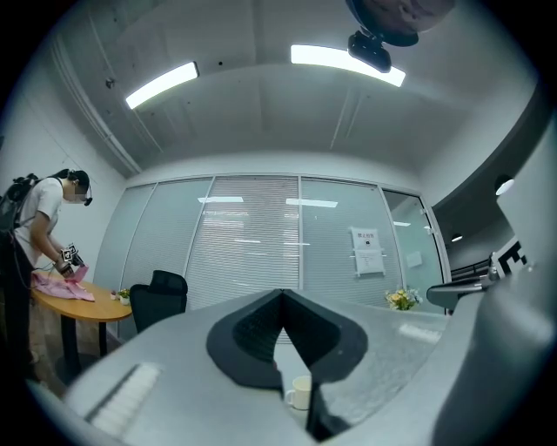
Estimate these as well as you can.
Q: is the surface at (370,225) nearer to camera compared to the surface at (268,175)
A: yes
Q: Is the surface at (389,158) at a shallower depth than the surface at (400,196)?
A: no
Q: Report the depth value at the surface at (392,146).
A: 1.71 metres
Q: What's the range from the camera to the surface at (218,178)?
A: 1.51 metres
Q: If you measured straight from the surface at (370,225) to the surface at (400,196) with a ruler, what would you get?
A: 0.88 metres
